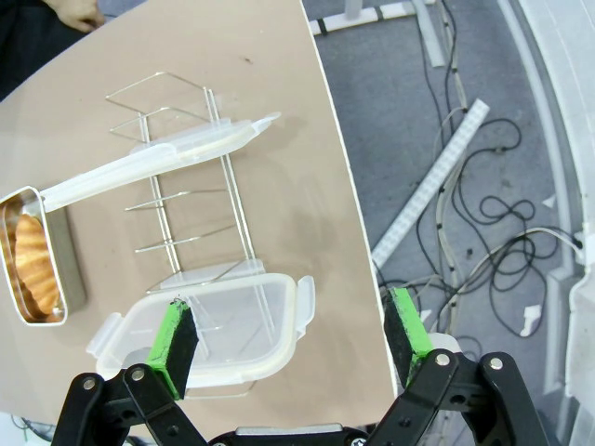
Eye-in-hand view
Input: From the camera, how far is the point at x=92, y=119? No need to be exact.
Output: 36 cm
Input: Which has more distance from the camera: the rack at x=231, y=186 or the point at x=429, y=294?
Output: the point at x=429, y=294
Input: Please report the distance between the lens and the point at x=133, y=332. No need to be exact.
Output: 29 cm
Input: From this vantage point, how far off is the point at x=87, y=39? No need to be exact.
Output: 35 cm
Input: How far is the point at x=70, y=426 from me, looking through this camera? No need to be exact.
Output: 6 cm
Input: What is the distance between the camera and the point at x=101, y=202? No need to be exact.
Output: 38 cm
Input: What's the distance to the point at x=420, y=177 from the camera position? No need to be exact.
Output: 119 cm
